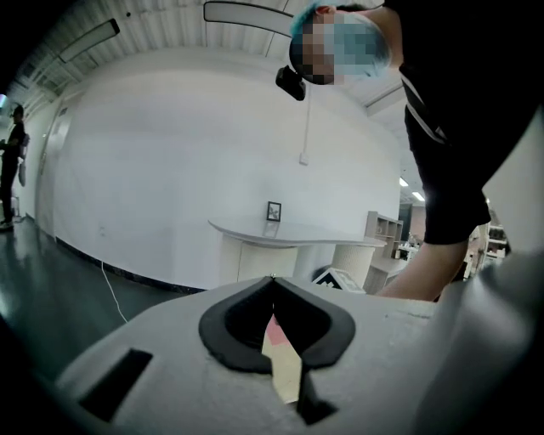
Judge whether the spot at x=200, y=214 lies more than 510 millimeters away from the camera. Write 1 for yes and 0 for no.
1
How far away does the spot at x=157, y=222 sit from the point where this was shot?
The spot at x=157, y=222 sits about 80 centimeters away.
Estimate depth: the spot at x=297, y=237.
Around 49 centimeters.
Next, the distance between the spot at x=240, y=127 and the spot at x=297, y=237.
Around 99 centimeters, point to point.
